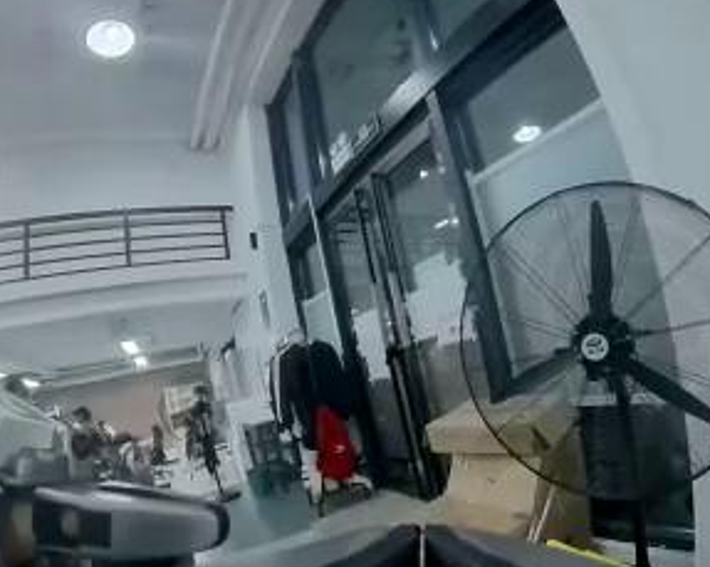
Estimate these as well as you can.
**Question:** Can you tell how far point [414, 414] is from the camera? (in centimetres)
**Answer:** roughly 239.4 centimetres

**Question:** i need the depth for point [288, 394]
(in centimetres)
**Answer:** roughly 301.5 centimetres

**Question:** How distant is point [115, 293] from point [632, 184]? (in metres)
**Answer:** roughly 4.753 metres

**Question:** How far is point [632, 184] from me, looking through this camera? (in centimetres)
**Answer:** roughly 71.1 centimetres

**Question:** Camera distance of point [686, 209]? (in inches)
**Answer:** roughly 24.6 inches

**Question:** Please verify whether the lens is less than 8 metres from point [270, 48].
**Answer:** yes

